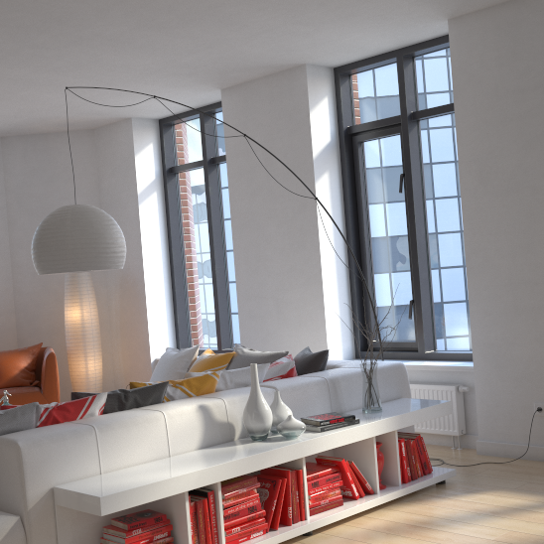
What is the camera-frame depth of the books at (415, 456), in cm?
532.8
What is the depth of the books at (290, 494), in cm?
457.0
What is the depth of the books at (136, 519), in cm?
401.3
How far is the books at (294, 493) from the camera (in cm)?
459.1
